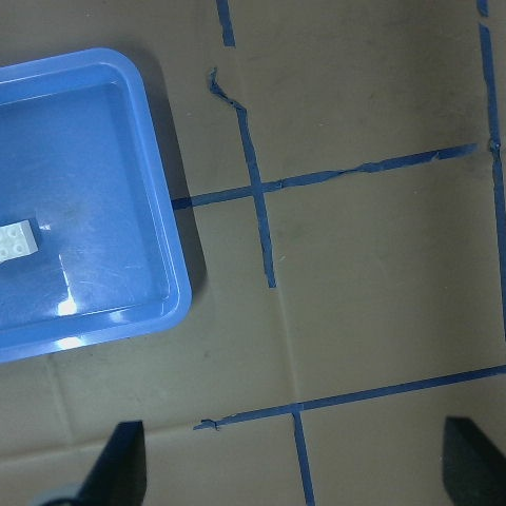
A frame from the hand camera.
Lining my fingers up with the block seen at (13, 239) takes a sideways move of 0.244 m left.
The axial distance from the jaws to the blue tray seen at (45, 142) is 0.323 m.
Relative to my fingers, the blue tray is on my left.
To aim directly at the blue tray, the end effector must shift, in its own camera frame, up.
The image puts the block seen at (13, 239) at a depth of 0.468 m.
